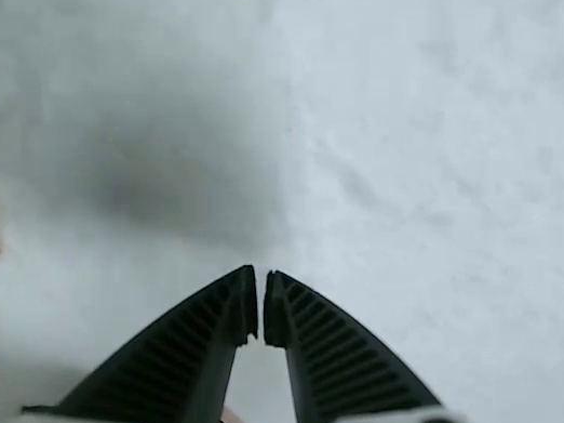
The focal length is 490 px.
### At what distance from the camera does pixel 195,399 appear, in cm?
Approx. 8.7 cm.

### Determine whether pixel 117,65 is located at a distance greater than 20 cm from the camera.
No.

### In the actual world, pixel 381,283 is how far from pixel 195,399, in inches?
Approx. 2.7 in.

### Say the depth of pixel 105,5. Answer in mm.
Approx. 107 mm.

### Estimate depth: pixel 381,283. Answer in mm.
Approx. 137 mm.

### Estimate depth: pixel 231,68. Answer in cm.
Approx. 11.1 cm.

